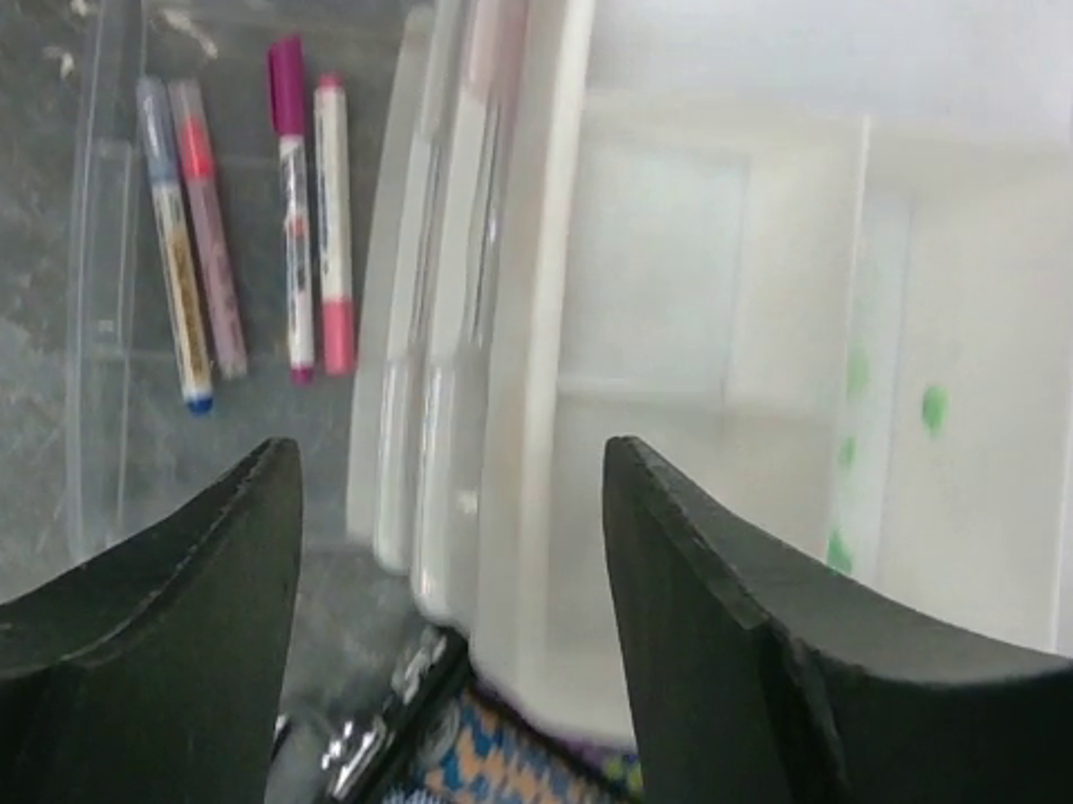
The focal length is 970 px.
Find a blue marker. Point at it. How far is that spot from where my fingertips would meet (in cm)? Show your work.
Where the fingertips would meet: at (453, 455), depth ≈ 15.0 cm
Blue marker: at (155, 106), depth ≈ 39.0 cm
Ahead = object depth − fingertip depth = 39.0 − 15.0 = 24.0 cm
Right of the fingertips ≈ -12.3 cm
Down from the fingertips ≈ -11.3 cm
Total distance = √(ahead² + right² + down²) = √(24.0² + (-12.3)² + (-11.3)²) = 29.2 cm
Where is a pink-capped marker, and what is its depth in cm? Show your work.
Pixel: (287, 52)
Edges: (285, 39), (300, 381)
Apparent size = √((300 − 285)² + (381 − 39)²) = 342 px
Actual size ≈ 14.1 cm
Depth = focal length × actual size / apparent size = 970 × 14.1 / 342 = 40.0 cm
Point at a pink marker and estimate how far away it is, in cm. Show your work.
Pixel: (332, 108)
Edges: (328, 74), (339, 374)
Apparent size = √((339 − 328)² + (374 − 74)²) = 300 px
Actual size ≈ 12.5 cm
Depth = focal length × actual size / apparent size = 970 × 12.5 / 300 = 40.4 cm
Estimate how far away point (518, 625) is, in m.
0.200
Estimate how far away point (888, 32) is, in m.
0.254
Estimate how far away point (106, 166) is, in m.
0.393
